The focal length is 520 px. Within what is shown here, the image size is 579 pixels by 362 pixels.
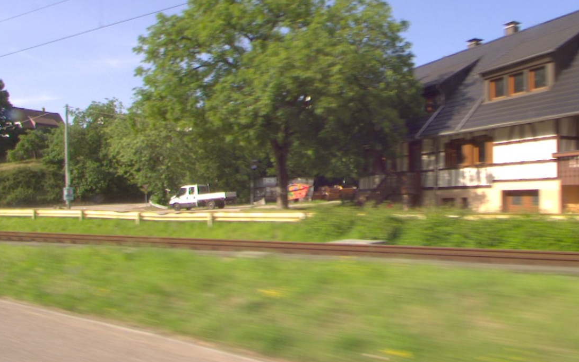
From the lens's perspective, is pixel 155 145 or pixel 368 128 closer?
pixel 368 128

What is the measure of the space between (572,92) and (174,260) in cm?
1779

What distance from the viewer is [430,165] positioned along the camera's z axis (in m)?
26.6

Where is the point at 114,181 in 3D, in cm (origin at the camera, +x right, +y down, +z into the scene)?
(-2550, 12, 7930)

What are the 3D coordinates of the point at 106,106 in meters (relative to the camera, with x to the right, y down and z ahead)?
(-26.53, -10.40, 79.26)

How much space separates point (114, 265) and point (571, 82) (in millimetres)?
19141

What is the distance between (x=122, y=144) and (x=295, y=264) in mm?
55046

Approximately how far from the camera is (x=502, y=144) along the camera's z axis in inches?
874

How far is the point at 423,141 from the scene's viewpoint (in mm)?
27179

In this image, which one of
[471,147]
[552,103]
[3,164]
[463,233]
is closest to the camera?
[463,233]

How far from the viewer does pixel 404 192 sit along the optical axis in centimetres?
2670

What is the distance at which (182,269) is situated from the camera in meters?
6.88

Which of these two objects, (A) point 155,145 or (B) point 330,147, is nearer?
(B) point 330,147

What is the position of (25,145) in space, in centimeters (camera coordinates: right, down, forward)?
(-3848, -491, 8058)

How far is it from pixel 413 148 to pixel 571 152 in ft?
33.6

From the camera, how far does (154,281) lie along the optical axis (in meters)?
6.45

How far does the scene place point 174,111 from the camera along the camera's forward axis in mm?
27726

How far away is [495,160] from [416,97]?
5.15 metres

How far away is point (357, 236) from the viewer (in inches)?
551

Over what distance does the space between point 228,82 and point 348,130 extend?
6.44 metres

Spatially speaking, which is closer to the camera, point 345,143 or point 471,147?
point 471,147

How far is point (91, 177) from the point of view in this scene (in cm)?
7730

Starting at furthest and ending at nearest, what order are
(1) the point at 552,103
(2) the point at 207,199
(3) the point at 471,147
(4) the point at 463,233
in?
(2) the point at 207,199 > (3) the point at 471,147 > (1) the point at 552,103 > (4) the point at 463,233
